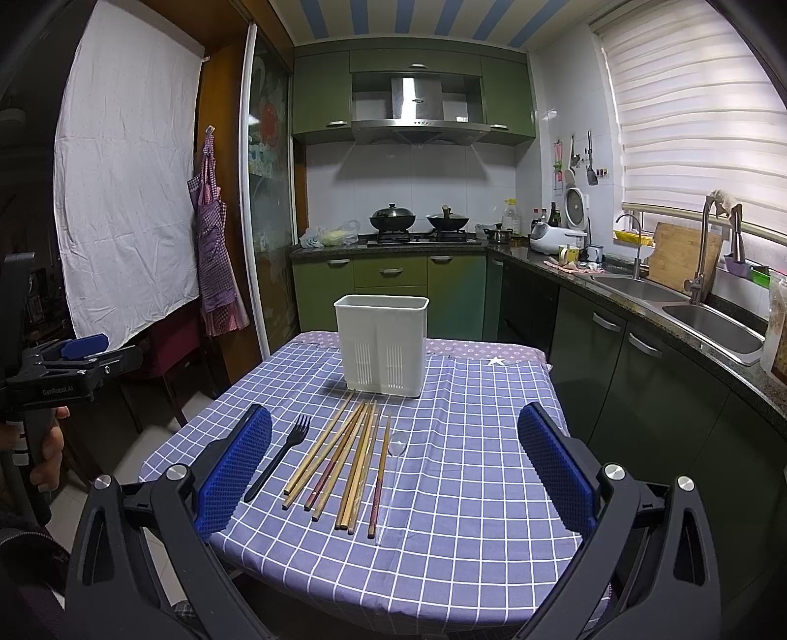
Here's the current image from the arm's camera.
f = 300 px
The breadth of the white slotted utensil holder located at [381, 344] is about 14 centimeters.
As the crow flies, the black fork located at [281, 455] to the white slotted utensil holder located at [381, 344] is 23 centimeters.
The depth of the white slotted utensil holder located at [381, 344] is 47 centimeters.
